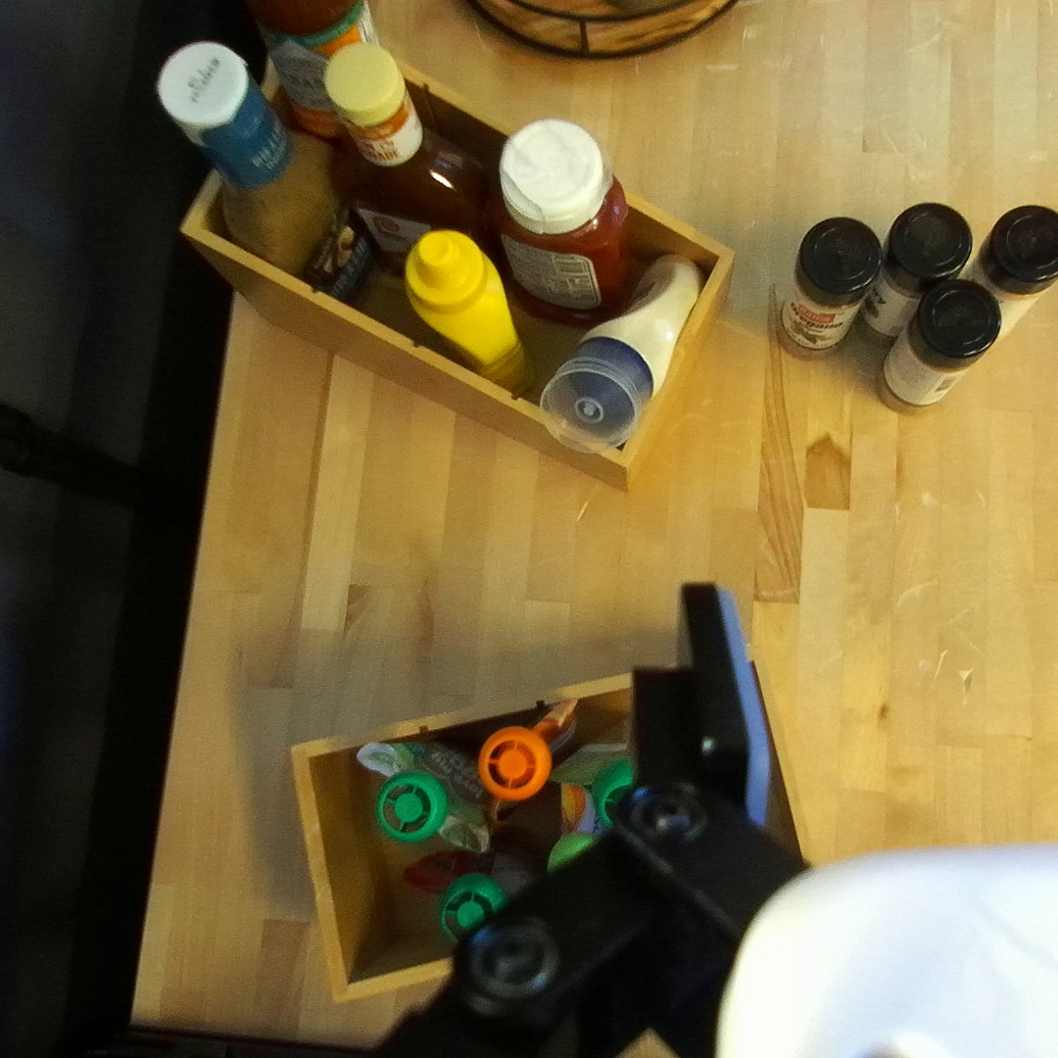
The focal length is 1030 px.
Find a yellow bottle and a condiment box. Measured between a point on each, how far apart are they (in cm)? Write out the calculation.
Yellow bottle: pixel (452, 277), depth ≈ 51.7 cm
Condiment box: pixel (373, 332), depth ≈ 57.2 cm
Difference across the image ≈ 5.3 cm
Depth difference = 57.2 − 51.7 = 5.5 cm
Distance = √(difference across the image² + depth difference²) = √(5.3² + 5.5²) = 7.6 cm
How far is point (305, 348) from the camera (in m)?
0.68
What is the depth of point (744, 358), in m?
0.66
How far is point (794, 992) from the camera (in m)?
0.07
